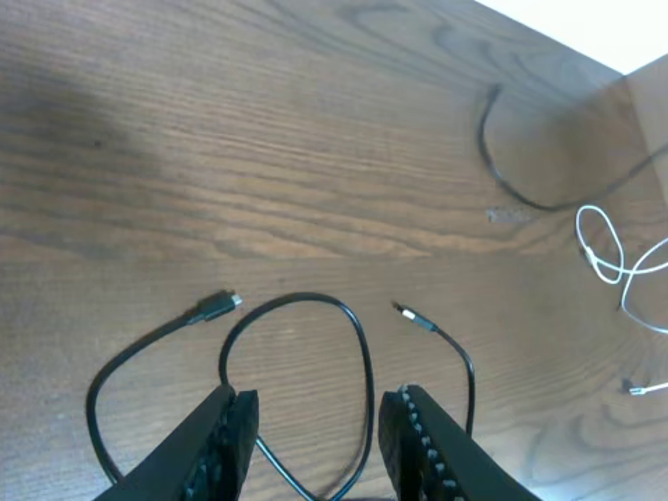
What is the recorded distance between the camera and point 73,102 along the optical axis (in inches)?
10.65

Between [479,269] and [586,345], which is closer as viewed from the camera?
[479,269]

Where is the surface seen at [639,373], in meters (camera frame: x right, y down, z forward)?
(0.397, 0.160, 0.594)

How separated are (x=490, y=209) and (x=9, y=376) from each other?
44.4 cm

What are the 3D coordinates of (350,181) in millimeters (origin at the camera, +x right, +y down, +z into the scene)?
(13, -58, 386)

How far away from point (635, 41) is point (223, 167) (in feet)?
2.60

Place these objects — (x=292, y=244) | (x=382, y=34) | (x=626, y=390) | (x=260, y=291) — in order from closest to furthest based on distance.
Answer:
(x=260, y=291) < (x=292, y=244) < (x=382, y=34) < (x=626, y=390)

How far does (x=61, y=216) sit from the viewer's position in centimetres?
25.1

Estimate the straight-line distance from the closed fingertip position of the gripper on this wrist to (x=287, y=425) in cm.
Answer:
21.9

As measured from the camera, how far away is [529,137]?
587 mm

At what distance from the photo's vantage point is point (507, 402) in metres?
0.43

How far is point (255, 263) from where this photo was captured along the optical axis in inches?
12.36

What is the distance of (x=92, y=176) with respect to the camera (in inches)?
10.46

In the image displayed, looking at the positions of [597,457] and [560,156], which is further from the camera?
[560,156]

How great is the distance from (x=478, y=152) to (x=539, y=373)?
245 millimetres

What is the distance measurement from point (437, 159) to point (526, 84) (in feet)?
0.86

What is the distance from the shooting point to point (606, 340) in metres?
0.57

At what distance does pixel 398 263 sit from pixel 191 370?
198mm

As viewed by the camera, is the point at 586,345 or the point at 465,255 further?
the point at 586,345

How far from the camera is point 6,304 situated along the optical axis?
0.738ft

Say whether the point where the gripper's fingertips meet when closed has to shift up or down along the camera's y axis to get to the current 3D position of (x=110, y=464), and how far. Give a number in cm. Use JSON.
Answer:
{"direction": "down", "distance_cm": 7.8}

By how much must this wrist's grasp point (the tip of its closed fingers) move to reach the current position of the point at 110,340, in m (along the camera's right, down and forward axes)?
(-0.122, 0.017, 0.154)

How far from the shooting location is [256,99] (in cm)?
35.2

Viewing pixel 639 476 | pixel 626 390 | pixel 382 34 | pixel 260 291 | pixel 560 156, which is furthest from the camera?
pixel 560 156

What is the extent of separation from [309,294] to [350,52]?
0.798 feet

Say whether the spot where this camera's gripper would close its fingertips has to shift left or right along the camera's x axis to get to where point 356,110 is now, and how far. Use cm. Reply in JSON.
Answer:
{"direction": "right", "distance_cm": 2.4}

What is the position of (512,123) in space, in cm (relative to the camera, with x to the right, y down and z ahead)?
(22.4, -16.0, 57.2)
